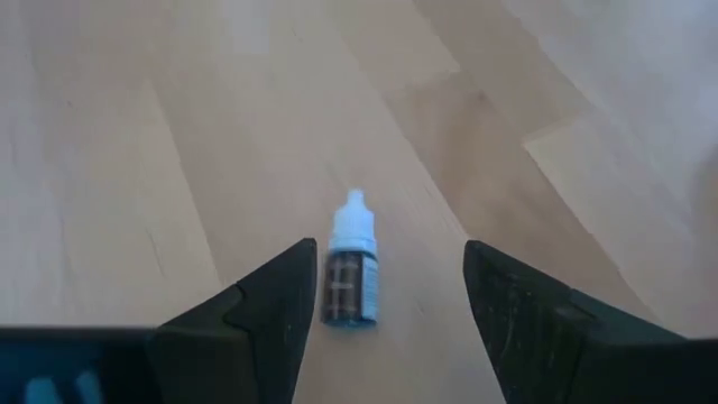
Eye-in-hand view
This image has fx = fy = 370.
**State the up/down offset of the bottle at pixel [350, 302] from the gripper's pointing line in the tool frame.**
down by 16 millimetres

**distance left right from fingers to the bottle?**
left by 13 millimetres

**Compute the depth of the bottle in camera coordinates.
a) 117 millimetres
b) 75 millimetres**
a)

